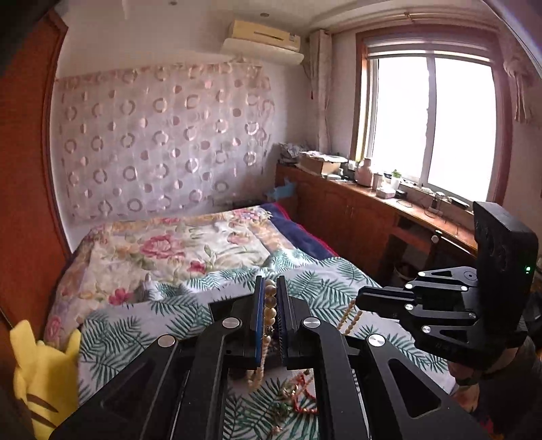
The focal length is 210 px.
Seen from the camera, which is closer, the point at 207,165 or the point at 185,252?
the point at 185,252

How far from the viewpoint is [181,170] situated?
1848 millimetres

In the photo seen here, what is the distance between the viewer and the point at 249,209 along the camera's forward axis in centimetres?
157.6

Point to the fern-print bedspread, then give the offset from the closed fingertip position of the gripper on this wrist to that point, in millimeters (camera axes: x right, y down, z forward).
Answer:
(136, 335), offset (-247, 158, 156)

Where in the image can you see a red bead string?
(305, 403)

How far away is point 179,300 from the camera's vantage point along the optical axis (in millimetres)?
386

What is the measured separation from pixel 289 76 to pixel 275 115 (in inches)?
21.09

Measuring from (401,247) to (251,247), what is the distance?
45.81 inches

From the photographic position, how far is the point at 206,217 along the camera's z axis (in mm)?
1413

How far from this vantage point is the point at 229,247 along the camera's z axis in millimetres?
1109

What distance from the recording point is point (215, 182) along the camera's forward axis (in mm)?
2080

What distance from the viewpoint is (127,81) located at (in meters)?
1.176

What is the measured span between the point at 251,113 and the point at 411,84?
163.9 cm

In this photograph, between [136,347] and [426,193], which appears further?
[426,193]

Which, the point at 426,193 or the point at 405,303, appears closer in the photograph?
the point at 405,303

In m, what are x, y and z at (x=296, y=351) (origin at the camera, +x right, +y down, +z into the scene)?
(0.009, 0.044, 0.067)

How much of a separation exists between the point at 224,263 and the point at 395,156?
1738 mm

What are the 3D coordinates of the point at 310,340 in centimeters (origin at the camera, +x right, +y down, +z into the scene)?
(1.6, 4.3, 7.2)

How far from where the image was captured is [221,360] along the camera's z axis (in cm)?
6.0
